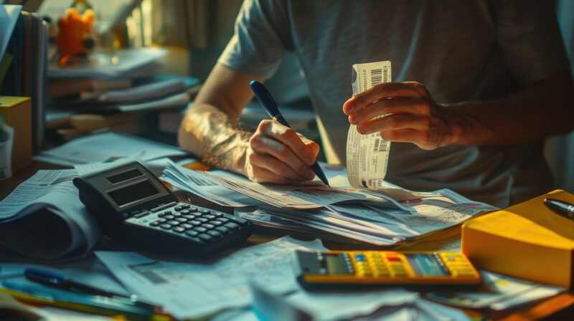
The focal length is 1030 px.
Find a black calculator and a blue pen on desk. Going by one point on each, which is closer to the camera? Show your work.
Black calculator: at (156, 214), depth ≈ 107.7 cm
Blue pen on desk: at (81, 287), depth ≈ 95.7 cm
Depths: 95.7 < 107.7
Closer: blue pen on desk
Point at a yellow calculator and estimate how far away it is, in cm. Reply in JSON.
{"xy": [384, 268], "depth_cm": 95.3}
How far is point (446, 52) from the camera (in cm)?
154.6
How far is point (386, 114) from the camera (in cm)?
121.4
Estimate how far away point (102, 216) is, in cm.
106.7
